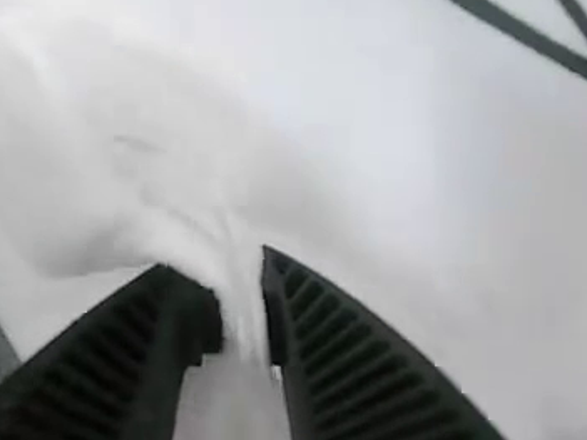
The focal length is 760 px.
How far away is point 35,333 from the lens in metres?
0.15

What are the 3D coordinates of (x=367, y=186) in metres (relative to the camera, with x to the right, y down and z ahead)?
(0.013, -0.006, 0.138)

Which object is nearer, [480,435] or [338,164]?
[480,435]

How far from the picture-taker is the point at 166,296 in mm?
119

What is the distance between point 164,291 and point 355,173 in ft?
0.13

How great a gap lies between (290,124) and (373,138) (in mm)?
15

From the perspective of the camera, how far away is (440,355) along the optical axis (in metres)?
0.15

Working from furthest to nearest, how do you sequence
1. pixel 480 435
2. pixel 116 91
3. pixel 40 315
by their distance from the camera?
pixel 40 315 > pixel 116 91 > pixel 480 435

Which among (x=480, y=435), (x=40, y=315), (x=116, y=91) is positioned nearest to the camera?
(x=480, y=435)

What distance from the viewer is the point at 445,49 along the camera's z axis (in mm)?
127

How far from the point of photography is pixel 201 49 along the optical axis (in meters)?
0.13

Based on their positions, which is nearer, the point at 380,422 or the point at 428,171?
the point at 380,422

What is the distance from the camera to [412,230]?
0.14 meters

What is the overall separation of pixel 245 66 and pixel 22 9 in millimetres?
37

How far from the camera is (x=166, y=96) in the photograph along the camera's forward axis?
12.9 cm

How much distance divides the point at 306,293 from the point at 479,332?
1.82 inches

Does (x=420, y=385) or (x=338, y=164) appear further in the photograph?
(x=338, y=164)

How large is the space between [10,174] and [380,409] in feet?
0.26

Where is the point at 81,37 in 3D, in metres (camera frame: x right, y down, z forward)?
(-0.035, -0.030, 0.123)

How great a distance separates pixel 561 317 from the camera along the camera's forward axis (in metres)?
0.15

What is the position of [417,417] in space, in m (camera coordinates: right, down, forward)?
(0.015, 0.024, 0.094)

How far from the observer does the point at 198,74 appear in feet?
0.42

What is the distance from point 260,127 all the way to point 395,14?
0.03m
